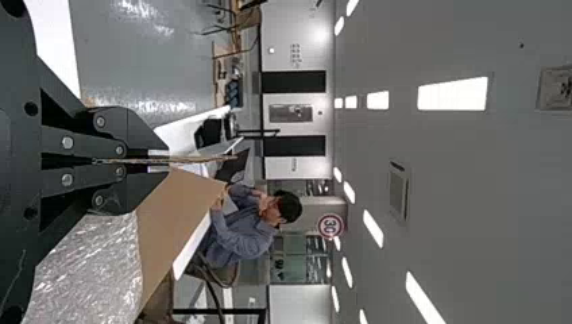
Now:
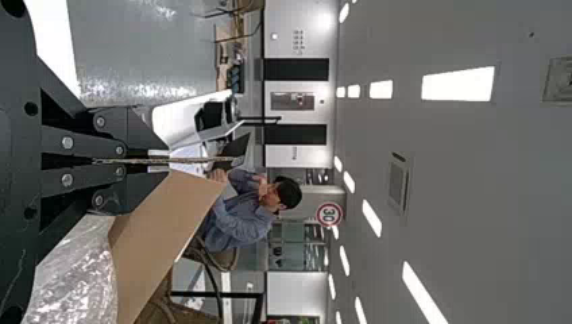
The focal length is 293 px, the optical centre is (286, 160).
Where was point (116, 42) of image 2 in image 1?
[117, 62]
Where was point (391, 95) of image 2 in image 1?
[388, 105]
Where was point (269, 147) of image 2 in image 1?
[268, 160]
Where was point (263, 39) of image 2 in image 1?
[261, 54]
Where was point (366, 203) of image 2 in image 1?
[367, 213]
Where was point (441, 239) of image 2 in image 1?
[443, 249]
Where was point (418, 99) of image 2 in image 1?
[415, 109]
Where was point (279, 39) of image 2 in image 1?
[276, 53]
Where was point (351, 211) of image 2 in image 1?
[352, 221]
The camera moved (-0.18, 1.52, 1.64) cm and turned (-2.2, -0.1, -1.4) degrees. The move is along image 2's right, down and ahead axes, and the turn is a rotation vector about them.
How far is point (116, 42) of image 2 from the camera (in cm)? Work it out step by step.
Same point in image 1: (117, 62)
Lens distortion: small
With the camera's turn undone = (117, 62) rotated by (2.2, 0.1, 1.4) degrees = (118, 45)
Disparity in y = 45 - 42 = 3 px, too small to triangulate
Depth ~ 197.8 cm
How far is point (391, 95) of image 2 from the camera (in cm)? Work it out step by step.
Same point in image 1: (388, 105)
Lens distortion: small
With the camera's turn undone = (388, 105) rotated by (2.2, 0.1, 1.4) degrees = (391, 96)
Disparity in y = 96 - 95 = 1 px, too small to triangulate
Depth ~ 451.1 cm
